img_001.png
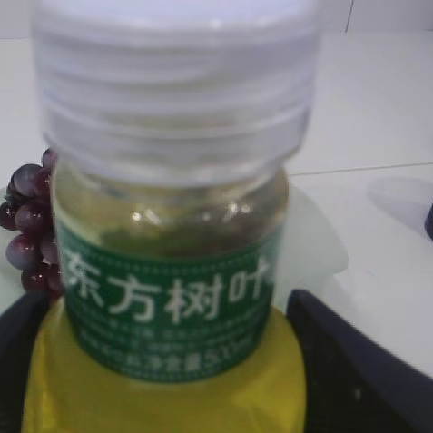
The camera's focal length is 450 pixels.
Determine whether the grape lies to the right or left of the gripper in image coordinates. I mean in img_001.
left
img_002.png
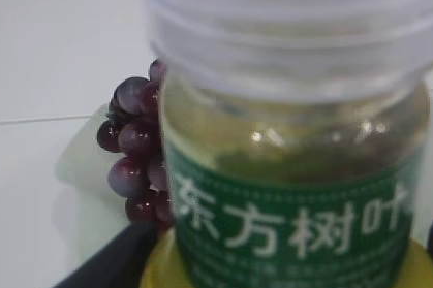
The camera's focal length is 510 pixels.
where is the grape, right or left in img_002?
left
